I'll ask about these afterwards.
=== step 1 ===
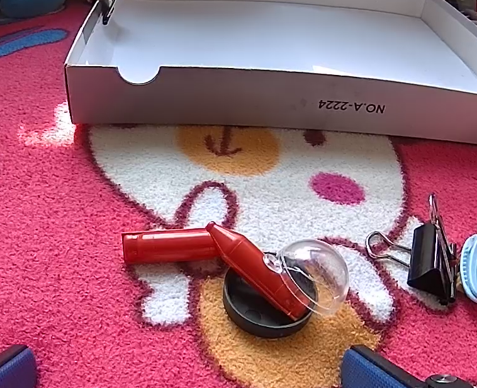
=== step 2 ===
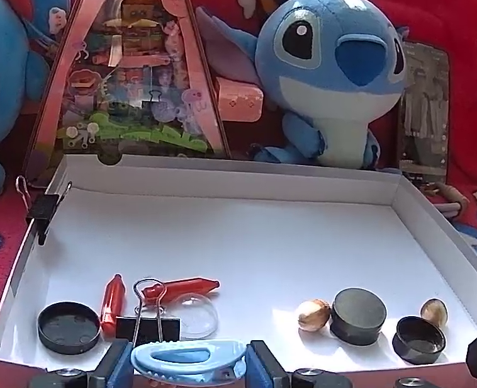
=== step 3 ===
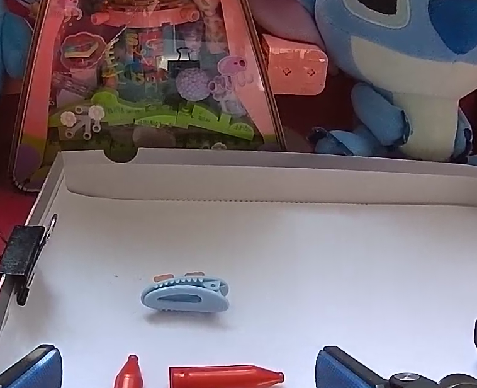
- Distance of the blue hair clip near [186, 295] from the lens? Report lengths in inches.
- 8.2 inches.
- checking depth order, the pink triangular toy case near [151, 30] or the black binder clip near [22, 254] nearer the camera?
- The black binder clip.
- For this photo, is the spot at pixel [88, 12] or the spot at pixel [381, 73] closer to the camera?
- The spot at pixel [88, 12].
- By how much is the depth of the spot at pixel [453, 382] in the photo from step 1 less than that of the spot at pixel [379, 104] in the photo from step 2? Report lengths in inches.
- 12.7 inches.
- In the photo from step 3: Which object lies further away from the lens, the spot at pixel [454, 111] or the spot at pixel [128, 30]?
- The spot at pixel [454, 111].
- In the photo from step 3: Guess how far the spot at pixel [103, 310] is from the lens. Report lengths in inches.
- 8.2 inches.
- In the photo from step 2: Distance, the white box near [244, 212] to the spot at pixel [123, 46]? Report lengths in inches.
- 6.6 inches.
